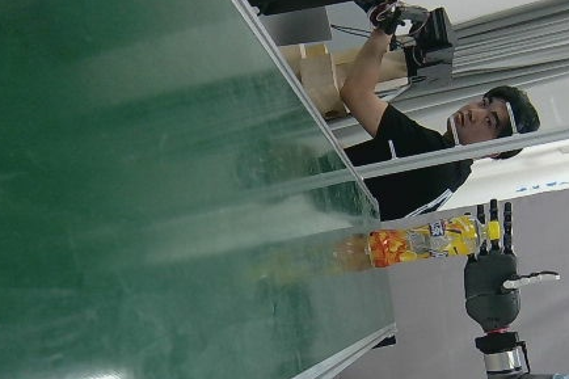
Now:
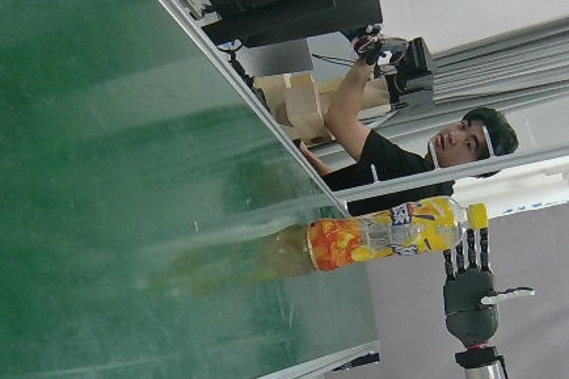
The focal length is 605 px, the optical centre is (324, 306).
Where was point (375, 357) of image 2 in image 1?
[391, 340]
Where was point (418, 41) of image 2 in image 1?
[439, 11]
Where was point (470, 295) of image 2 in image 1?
[491, 278]
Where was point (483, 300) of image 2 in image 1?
[505, 284]
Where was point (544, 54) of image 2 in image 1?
[565, 27]
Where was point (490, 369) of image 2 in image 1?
[511, 354]
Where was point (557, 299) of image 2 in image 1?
out of view
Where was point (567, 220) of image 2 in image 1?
out of view
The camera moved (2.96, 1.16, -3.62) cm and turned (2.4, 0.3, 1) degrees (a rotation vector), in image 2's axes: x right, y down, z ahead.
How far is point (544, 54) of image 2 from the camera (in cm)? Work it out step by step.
In image 1: (565, 27)
Lens distortion: small
Corrected for the turn = (565, 27) rotated by (-2.4, -0.3, -1) degrees = (552, 54)
Disparity in x = 552 - 544 = 8 px, too small to triangulate
Depth ≈ 275.7 cm
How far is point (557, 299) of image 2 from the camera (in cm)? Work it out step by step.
In image 1: out of view, so can't triangulate
Depth ≈ 159.1 cm
